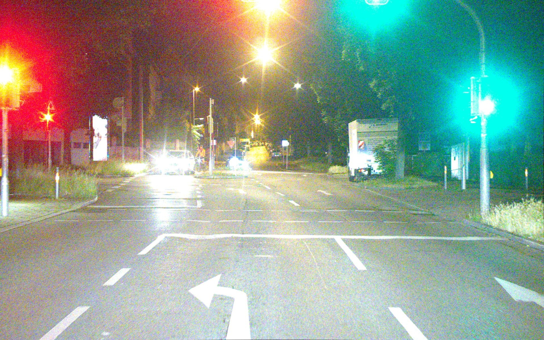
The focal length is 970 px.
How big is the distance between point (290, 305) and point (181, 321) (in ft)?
4.27

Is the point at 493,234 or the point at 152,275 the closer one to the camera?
the point at 152,275

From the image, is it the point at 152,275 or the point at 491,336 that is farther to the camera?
the point at 152,275

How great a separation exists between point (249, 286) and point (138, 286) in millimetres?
1225

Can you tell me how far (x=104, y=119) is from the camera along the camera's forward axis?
70527 mm

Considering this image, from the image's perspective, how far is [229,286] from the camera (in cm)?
1083

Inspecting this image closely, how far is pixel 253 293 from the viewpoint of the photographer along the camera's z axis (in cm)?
1046

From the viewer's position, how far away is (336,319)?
884 cm

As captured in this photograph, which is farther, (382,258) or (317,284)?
(382,258)

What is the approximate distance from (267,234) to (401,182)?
2411cm

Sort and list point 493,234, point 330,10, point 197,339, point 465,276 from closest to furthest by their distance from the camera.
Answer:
1. point 197,339
2. point 465,276
3. point 493,234
4. point 330,10

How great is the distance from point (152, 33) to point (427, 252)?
2346 centimetres

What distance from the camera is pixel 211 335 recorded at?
801cm

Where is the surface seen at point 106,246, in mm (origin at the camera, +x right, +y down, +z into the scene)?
(-2581, 1248, 15255)

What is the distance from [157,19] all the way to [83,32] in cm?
364

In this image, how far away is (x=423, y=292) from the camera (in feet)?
34.5

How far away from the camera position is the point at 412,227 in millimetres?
19762

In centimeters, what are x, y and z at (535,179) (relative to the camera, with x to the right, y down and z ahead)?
(1113, 55, 4069)

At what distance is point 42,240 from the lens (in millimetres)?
16463

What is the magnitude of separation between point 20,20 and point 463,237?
672 inches

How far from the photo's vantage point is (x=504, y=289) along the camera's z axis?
10.9 m

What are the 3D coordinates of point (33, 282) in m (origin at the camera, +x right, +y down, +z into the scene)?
(-2.69, 1.30, 11.01)

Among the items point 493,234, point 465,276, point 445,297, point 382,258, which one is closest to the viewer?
point 445,297
